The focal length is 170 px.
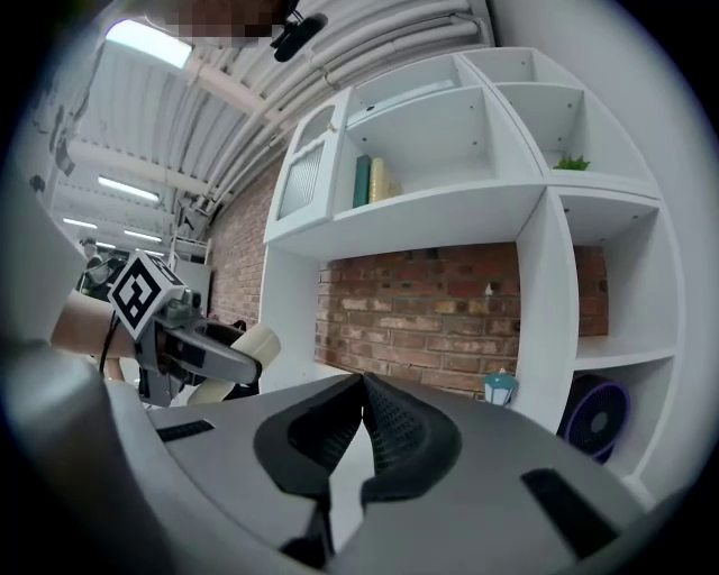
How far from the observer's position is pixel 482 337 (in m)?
0.453

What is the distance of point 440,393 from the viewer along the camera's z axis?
0.259 feet

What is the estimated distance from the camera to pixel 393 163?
530 mm

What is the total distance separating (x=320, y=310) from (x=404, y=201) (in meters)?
0.649

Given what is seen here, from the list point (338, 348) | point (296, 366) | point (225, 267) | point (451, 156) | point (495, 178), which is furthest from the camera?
point (225, 267)

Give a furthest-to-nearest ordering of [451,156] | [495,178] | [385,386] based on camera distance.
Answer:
1. [451,156]
2. [495,178]
3. [385,386]

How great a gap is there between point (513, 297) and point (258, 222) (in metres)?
1.793

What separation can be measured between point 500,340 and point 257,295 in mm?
1438

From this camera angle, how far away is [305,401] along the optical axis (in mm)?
71

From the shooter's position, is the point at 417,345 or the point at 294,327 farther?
the point at 294,327

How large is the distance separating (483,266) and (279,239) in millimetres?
655

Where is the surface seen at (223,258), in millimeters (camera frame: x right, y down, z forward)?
(-1845, -403, 1866)

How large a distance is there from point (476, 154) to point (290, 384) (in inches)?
42.58

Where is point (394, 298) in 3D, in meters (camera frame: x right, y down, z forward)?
(0.121, 0.033, 0.619)

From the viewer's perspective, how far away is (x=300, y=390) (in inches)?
3.30

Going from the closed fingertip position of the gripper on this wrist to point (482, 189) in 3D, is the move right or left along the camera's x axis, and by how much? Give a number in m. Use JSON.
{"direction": "right", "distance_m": 0.200}

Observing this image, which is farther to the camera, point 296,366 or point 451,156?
point 296,366

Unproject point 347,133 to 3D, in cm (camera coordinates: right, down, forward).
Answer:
(-4.5, -48.5, 41.6)

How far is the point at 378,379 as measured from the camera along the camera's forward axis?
0.101 m

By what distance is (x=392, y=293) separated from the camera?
2.052ft

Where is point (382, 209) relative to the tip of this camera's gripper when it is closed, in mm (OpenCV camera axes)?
(47, -212, 211)

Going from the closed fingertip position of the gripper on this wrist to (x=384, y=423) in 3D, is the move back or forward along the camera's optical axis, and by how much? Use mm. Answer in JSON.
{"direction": "back", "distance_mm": 27}

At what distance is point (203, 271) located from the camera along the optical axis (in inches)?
76.16

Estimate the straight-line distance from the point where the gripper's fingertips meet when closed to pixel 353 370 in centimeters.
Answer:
64.0

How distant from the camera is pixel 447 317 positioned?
517 millimetres

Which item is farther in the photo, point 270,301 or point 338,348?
point 338,348

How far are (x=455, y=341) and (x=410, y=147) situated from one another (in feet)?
2.146
